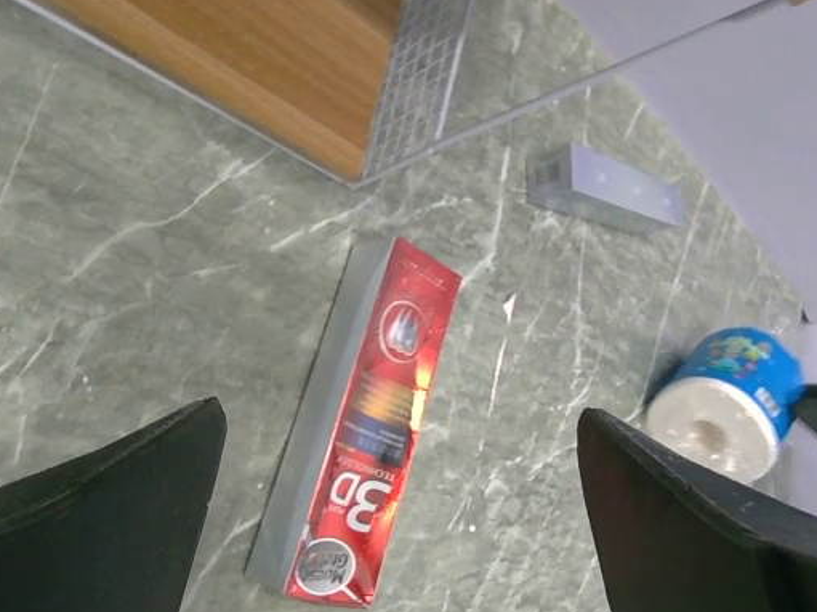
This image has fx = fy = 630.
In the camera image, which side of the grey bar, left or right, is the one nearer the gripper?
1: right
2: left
2: left
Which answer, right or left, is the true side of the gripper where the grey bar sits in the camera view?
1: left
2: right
2: right
